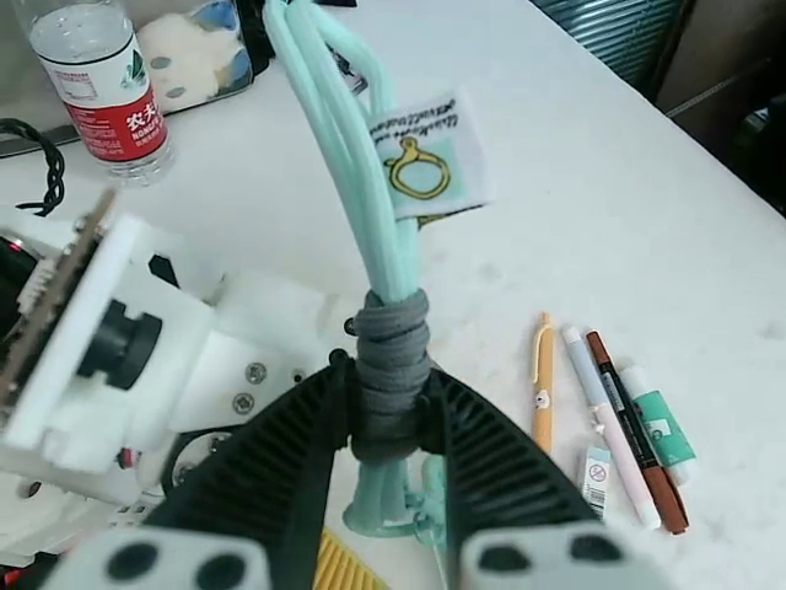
the printed tag at (426, 141) width (cm): 2.2
farther from viewpoint the printed tag at (426, 141) vs the yellow pen at (544, 338): yellow pen
the yellow pen at (544, 338) distance from the printed tag at (426, 141) (cm): 31.2
